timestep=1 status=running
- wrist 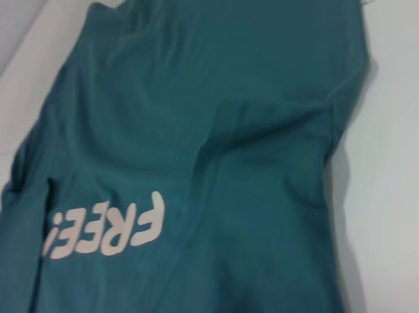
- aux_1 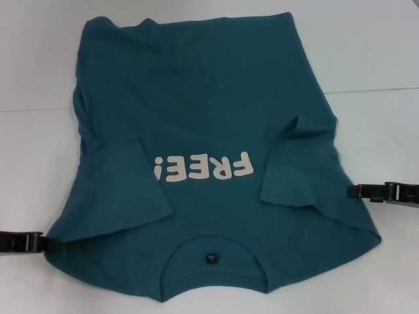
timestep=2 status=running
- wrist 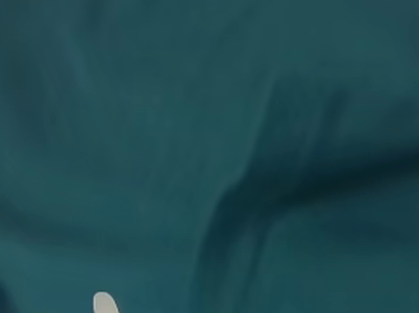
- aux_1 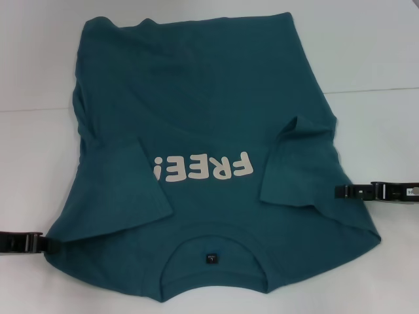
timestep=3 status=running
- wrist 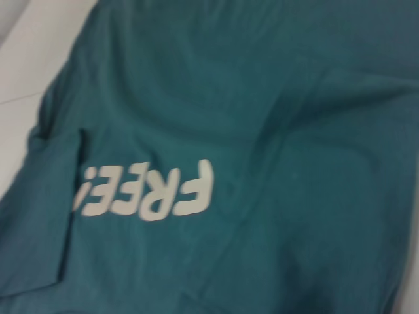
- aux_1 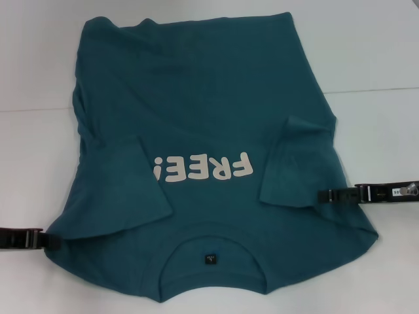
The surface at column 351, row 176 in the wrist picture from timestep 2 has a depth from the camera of 0.279 m.
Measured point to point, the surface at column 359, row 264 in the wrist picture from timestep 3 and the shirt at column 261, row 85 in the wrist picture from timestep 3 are 0.179 m apart.
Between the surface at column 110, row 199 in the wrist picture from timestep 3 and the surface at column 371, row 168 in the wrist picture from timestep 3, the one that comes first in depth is the surface at column 371, row 168 in the wrist picture from timestep 3.
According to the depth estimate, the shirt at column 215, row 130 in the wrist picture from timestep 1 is 0.288 m from the camera.
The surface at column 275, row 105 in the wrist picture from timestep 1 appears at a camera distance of 0.298 m.
